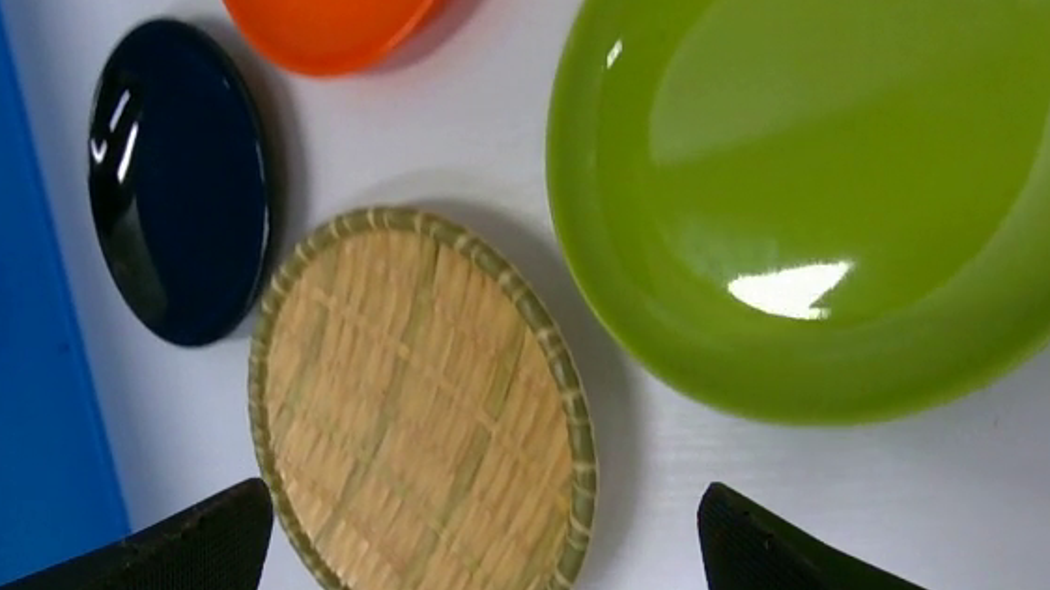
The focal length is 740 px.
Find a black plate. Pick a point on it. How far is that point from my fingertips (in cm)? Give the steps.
Where the fingertips would meet: at (482, 496), depth ≈ 14.9 cm
Black plate: at (178, 155), depth ≈ 34.9 cm
Ahead = object depth − fingertip depth = 34.9 − 14.9 = 20.0 cm
Right of the fingertips ≈ -15.4 cm
Down from the fingertips ≈ -13.7 cm
Distance = √(ahead² + right² + down²) = √(20.0² + (-15.4)² + (-13.7)²) = 28.7 cm
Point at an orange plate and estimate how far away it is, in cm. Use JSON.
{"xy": [322, 15], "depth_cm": 27.9}
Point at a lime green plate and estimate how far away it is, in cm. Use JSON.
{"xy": [821, 163], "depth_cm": 19.2}
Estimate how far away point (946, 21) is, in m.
0.169
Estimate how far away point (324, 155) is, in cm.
30.4
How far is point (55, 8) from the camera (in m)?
0.400
